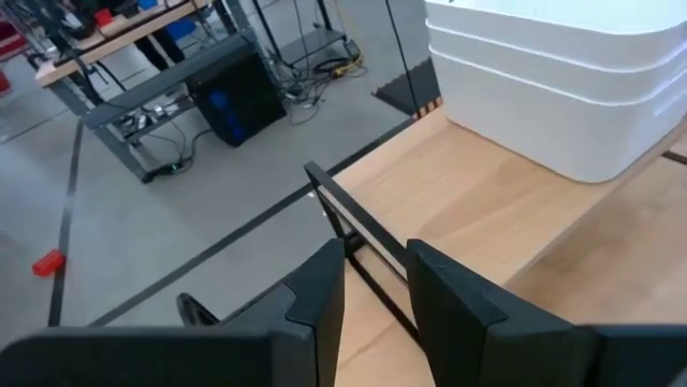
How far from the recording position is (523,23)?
235mm

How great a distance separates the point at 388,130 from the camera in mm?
2062

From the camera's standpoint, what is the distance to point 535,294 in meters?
0.375

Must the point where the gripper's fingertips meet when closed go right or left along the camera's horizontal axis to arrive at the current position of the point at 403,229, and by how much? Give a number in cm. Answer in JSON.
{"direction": "right", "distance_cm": 3.9}

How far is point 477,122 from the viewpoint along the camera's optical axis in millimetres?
342

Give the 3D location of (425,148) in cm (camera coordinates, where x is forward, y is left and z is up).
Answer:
(36.2, -8.3, 5.0)

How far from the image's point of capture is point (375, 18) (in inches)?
128.64

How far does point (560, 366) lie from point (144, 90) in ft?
8.644

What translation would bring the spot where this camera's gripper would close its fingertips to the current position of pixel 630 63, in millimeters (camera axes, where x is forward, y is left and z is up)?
(93, -158, 98)

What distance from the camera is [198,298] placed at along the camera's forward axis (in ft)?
5.333

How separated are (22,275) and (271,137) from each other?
1809mm

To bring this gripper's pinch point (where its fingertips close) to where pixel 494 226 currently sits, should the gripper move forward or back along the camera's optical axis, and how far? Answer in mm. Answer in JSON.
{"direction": "forward", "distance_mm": 167}

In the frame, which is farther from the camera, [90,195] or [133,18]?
[90,195]

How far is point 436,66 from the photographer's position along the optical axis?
0.342m

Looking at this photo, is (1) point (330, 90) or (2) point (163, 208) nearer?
(2) point (163, 208)

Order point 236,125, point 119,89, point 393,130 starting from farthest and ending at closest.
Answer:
point 119,89
point 236,125
point 393,130

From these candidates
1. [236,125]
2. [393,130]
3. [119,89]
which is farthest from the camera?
[119,89]

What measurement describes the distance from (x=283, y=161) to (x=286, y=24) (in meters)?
2.022

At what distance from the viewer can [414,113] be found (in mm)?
2083

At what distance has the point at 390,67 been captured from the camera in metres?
2.578

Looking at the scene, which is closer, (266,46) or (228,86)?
(228,86)

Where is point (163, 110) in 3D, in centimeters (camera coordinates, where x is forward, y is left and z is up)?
(253.3, 134.1, 63.6)

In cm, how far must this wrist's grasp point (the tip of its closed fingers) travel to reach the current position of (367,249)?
37.2

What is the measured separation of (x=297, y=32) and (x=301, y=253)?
243.6 cm

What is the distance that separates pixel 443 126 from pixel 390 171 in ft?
0.275

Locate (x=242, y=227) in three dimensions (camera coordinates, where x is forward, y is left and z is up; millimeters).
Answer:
(1863, 559, -163)

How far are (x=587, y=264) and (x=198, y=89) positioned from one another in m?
2.205
